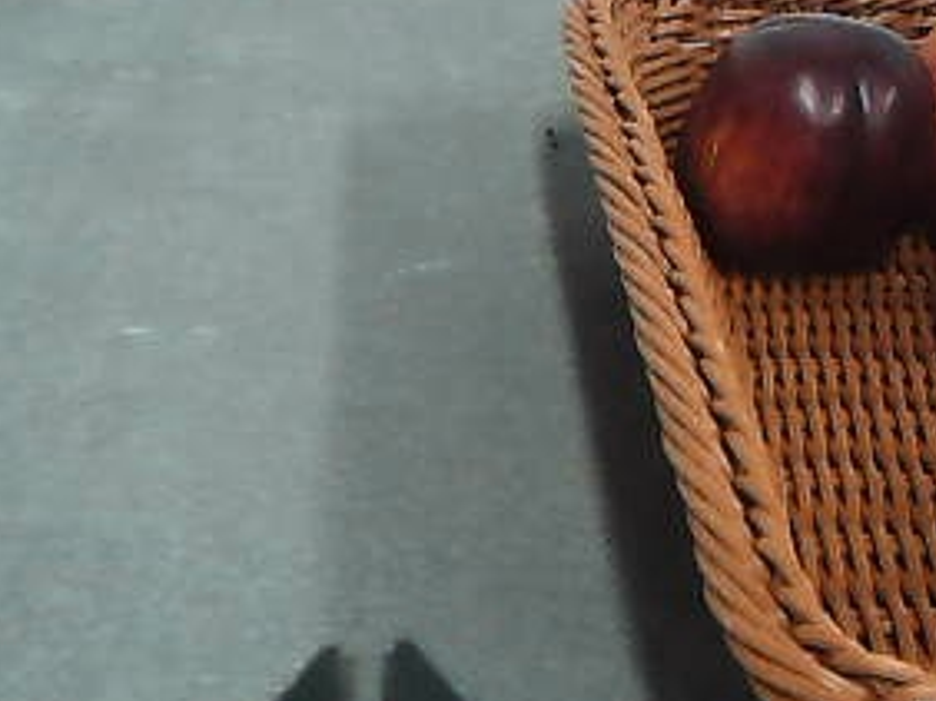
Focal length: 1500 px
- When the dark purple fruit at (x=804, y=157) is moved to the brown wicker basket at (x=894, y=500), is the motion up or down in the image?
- Down.
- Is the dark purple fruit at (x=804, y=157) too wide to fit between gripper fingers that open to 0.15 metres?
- No.
